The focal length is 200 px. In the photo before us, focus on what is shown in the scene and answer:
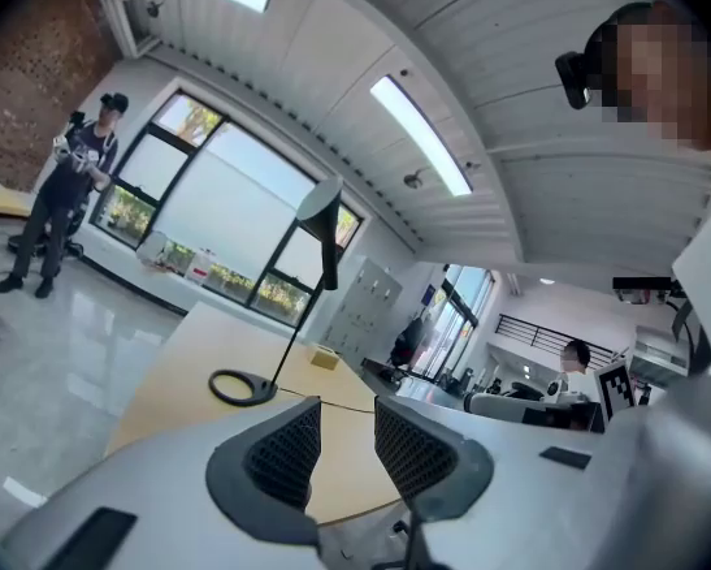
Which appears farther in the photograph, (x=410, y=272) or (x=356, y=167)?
(x=410, y=272)

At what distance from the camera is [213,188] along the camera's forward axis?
2132mm

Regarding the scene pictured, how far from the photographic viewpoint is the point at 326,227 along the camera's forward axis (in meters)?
0.483

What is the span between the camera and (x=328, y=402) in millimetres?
650

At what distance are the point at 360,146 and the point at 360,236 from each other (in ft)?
4.306

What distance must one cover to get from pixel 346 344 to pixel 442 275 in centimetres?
292.4

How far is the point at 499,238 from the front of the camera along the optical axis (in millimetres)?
2390

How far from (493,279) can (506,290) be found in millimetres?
936

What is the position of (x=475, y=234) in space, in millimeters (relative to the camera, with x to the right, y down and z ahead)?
(1757, -758, 2648)

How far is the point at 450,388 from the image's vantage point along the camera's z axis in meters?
5.448

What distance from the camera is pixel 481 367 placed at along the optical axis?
623.3 cm

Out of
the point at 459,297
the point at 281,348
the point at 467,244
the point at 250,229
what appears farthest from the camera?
the point at 459,297

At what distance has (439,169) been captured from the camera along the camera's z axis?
153.6 centimetres

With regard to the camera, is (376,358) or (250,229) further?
(376,358)

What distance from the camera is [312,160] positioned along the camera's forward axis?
247.8cm

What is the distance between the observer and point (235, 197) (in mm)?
2313

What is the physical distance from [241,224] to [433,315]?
460.9 cm

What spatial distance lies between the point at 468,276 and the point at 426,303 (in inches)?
90.00

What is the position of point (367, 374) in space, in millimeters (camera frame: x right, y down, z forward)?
(220, 1583, 3274)

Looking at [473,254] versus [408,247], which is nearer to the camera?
[473,254]

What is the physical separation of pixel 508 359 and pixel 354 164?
8.364 metres

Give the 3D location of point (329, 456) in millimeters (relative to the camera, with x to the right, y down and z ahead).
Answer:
(-60, 421, 379)

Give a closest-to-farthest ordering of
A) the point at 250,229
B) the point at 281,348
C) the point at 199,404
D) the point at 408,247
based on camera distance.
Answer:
the point at 199,404 < the point at 281,348 < the point at 250,229 < the point at 408,247
